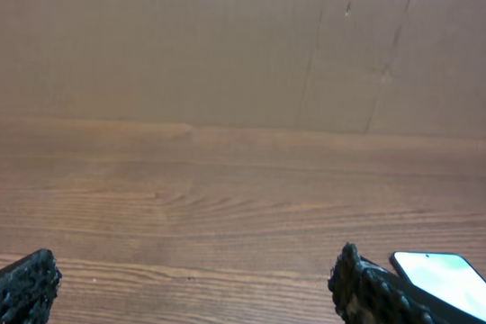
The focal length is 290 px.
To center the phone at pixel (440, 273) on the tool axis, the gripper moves 10 inches to the right and 6 inches down.
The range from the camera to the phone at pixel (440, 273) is 12 inches.
